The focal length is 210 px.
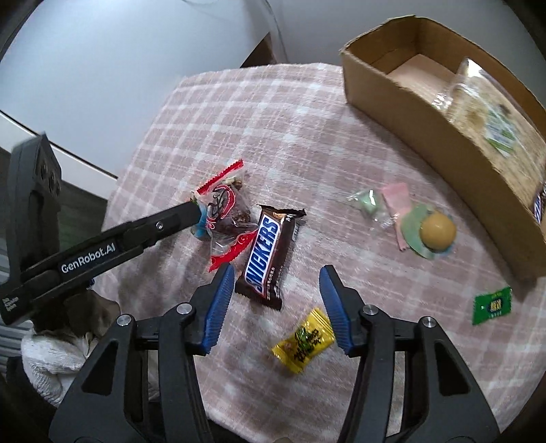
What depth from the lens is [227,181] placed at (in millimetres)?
174

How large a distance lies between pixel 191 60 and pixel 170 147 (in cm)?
25.1

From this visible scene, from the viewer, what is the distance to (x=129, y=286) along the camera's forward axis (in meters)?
0.21

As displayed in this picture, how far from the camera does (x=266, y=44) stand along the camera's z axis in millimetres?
544

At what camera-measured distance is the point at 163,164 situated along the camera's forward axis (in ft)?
0.79

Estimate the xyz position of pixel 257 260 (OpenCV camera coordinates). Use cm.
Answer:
(-1.2, 3.2, 14.6)

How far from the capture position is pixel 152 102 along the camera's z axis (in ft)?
0.97

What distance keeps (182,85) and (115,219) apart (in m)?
0.25

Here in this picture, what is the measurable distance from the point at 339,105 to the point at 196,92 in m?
0.21

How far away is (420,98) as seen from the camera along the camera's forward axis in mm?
93

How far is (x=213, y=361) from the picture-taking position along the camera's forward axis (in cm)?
15.0

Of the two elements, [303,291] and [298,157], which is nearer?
[303,291]

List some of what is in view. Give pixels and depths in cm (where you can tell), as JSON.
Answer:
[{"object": "yellow candy", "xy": [304, 341], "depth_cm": 12.9}, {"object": "pale green candy", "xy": [369, 201], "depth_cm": 15.1}, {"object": "open cardboard box", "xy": [410, 102], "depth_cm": 10.5}, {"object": "round yellow sweet", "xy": [437, 232], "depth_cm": 11.4}, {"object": "green packet", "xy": [491, 305]}]

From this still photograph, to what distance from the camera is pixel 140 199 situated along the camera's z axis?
23.9 centimetres

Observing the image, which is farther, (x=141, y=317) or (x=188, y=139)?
(x=188, y=139)

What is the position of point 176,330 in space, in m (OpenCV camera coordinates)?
(-0.034, 0.040, 0.060)

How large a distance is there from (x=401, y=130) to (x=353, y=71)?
62 mm

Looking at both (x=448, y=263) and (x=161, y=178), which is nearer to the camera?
(x=448, y=263)
